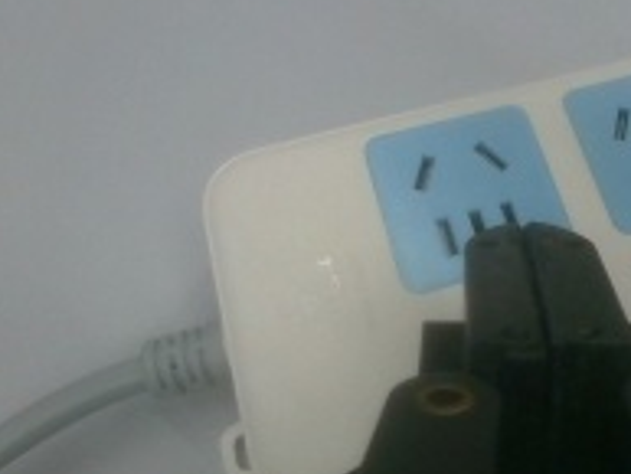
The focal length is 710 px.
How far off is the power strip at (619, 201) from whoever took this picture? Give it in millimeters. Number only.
131
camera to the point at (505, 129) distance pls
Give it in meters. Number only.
0.141
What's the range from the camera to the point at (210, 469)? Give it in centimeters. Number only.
15.4
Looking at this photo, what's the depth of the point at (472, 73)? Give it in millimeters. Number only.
183
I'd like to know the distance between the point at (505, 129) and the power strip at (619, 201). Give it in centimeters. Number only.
2.7
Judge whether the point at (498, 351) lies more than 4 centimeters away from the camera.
yes
